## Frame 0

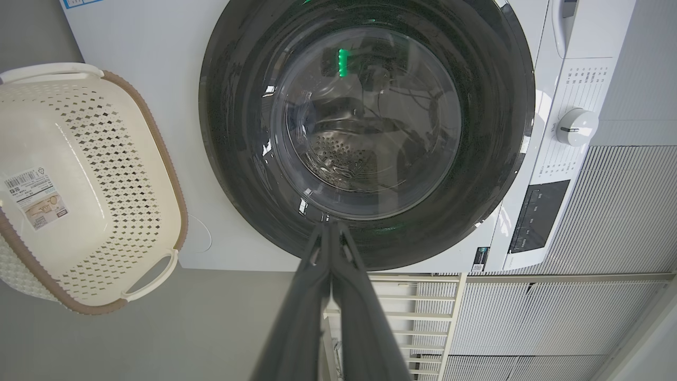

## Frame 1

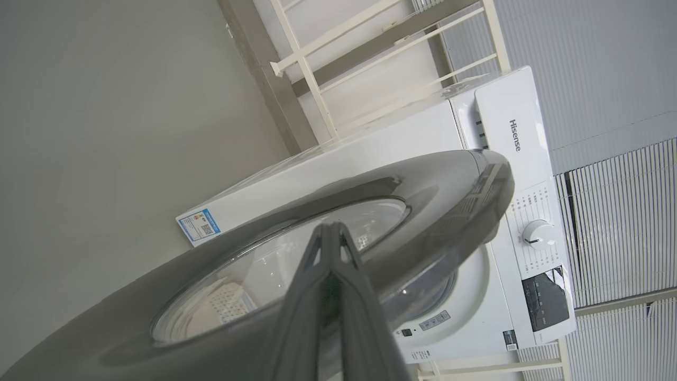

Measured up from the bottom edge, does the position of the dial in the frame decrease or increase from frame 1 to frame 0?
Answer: Increase.
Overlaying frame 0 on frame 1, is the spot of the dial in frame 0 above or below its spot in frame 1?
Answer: Above.
